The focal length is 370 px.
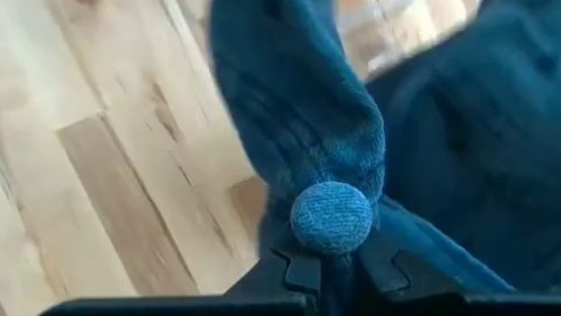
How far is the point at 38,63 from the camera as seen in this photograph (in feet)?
0.986

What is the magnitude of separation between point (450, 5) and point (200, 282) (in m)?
0.378

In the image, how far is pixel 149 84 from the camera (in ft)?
1.045

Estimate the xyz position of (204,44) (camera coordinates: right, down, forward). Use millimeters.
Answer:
(-68, -102, 332)

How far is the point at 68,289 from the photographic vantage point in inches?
11.62

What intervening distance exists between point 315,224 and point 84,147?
0.283 metres

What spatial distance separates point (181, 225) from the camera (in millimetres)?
317

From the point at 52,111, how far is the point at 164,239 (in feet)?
0.450

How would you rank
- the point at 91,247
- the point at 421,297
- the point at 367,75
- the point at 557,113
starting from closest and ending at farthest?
the point at 421,297 < the point at 557,113 < the point at 91,247 < the point at 367,75

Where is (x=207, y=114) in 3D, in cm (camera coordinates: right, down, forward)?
(-6.5, -3.9, 32.8)

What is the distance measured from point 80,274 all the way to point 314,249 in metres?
0.288

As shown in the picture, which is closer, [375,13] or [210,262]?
[210,262]

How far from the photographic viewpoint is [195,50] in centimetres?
32.9

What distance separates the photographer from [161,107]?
320 mm

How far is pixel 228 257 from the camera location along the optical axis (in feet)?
1.062

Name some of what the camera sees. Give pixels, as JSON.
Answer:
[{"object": "blue hat", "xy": [298, 108]}]

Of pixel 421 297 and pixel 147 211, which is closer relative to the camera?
pixel 421 297

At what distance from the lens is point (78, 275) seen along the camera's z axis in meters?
0.297
